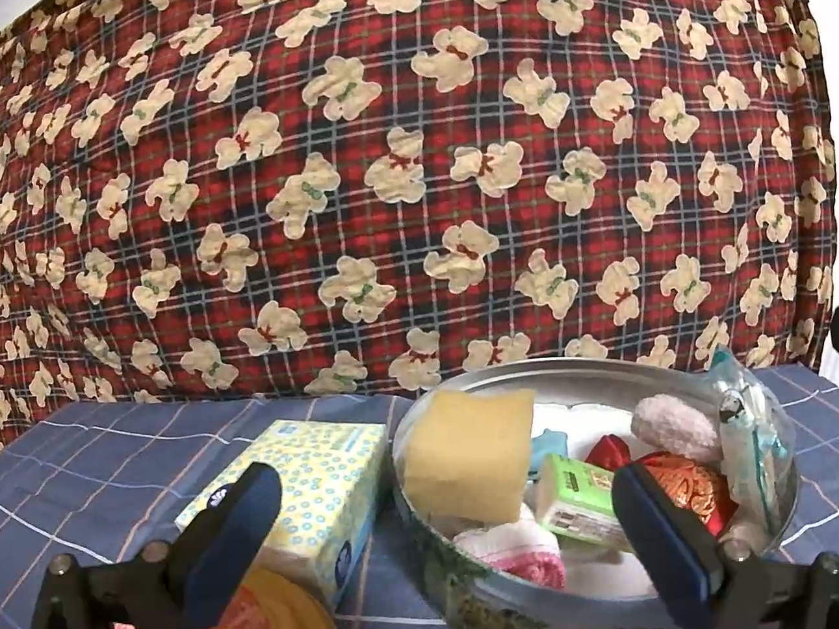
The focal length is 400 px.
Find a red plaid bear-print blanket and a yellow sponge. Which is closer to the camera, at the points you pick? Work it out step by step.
Red plaid bear-print blanket: pixel (392, 154), depth ≈ 34.9 cm
Yellow sponge: pixel (466, 458), depth ≈ 17.3 cm
Comparison: 17.3 < 34.9
Closer: yellow sponge
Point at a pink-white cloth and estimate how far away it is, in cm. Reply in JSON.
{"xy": [515, 551], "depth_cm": 15.6}
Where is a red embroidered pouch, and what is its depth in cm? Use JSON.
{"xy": [684, 483], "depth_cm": 19.8}
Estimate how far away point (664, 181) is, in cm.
38.8
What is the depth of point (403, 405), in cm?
41.4
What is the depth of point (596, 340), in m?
0.449
